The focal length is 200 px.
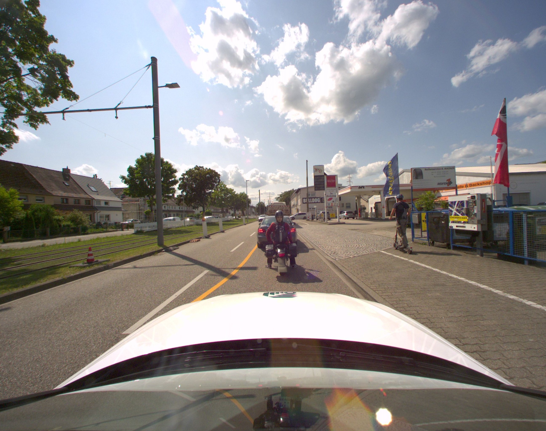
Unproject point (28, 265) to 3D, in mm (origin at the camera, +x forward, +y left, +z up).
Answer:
(7627, 9270, -1882)

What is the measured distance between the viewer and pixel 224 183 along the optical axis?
61623mm

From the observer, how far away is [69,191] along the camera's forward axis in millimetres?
34179

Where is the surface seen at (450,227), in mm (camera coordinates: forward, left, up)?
(6474, -5516, -410)

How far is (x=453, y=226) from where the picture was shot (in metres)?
6.40

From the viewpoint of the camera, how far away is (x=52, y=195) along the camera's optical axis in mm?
30381

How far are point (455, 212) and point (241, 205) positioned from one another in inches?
2816

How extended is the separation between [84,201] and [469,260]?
1926 inches

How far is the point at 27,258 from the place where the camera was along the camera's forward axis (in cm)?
941

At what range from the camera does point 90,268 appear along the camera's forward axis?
249 inches

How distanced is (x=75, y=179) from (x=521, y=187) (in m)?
64.3

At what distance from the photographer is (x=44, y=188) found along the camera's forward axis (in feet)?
99.9

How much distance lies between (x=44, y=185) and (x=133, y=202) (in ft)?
58.5

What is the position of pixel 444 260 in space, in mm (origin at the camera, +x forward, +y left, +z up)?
(5523, -4547, -1219)

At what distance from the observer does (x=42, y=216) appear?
20.9 meters

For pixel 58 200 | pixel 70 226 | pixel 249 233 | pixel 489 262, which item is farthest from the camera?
pixel 58 200

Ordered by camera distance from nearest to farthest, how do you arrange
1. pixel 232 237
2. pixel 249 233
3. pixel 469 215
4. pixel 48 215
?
pixel 469 215, pixel 232 237, pixel 249 233, pixel 48 215

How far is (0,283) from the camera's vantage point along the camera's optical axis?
5.20m

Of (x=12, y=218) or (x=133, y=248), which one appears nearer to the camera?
(x=133, y=248)

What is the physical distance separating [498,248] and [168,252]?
11739mm

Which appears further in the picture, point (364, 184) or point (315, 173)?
point (364, 184)

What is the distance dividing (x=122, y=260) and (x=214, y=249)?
340 centimetres

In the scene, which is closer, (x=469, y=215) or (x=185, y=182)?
(x=469, y=215)
